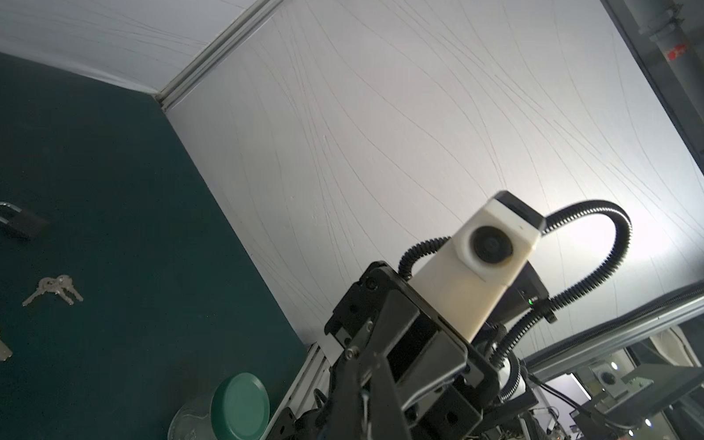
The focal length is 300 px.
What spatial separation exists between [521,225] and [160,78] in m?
0.887

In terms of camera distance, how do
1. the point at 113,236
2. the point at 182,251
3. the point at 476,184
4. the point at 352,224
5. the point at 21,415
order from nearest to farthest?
the point at 21,415
the point at 113,236
the point at 182,251
the point at 476,184
the point at 352,224

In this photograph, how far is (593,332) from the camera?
0.663 m

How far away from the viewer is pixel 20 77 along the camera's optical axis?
48.6 centimetres

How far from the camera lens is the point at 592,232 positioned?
63.5cm

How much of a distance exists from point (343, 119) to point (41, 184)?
540mm

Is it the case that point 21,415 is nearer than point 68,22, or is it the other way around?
point 21,415

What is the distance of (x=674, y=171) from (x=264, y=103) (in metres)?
0.922

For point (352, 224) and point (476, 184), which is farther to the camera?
point (352, 224)

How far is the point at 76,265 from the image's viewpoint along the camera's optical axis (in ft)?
1.391

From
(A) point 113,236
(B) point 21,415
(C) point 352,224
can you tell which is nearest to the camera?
(B) point 21,415

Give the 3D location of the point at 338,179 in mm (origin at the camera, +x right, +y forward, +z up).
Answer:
(-33, 740, 96)

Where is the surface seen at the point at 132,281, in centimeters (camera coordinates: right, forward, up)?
(-34.1, 47.7, -9.0)

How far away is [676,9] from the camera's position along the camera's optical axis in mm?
1650

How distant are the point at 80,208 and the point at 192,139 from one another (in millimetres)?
394

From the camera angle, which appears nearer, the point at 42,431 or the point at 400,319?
the point at 400,319

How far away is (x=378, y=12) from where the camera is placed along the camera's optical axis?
26.42 inches

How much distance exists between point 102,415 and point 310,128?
600 millimetres

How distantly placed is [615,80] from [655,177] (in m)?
0.207

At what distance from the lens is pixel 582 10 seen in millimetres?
584

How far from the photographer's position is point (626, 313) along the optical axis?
643 millimetres

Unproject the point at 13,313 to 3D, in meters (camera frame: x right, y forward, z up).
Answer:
(-0.379, 0.348, -0.098)

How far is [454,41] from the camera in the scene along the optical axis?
644 mm
